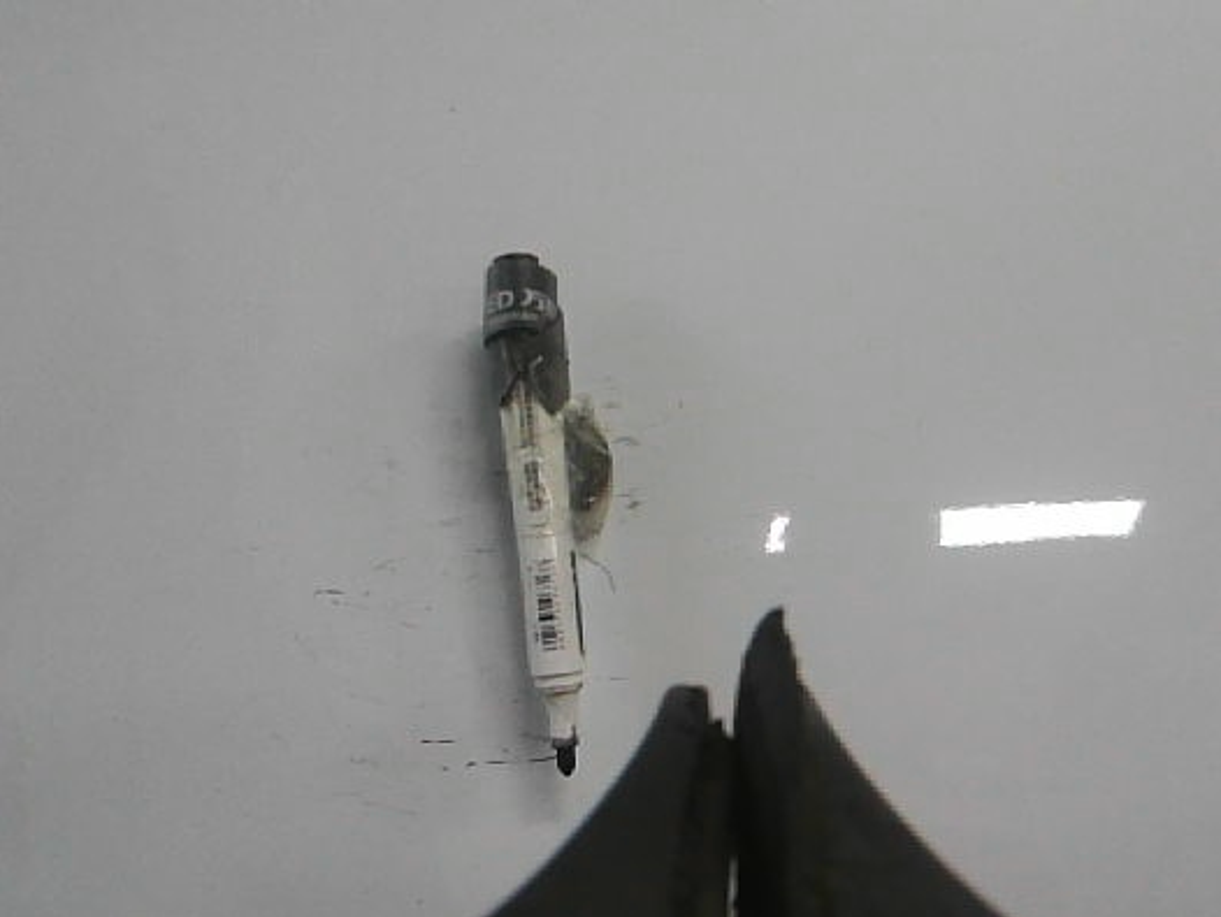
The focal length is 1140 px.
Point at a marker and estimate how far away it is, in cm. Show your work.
Location: (537, 523)
Edge pixels: (515, 253), (572, 772)
Apparent size = √((572 - 515)² + (772 - 253)²) = 522 px
True size ≈ 13.7 cm
Distance = focal length × true size / apparent size = 1140 × 13.7 / 522 = 29.9 cm
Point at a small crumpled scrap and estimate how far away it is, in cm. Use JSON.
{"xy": [590, 477], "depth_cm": 31.2}
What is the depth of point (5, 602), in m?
0.312
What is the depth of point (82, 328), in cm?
32.3
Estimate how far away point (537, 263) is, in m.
0.304
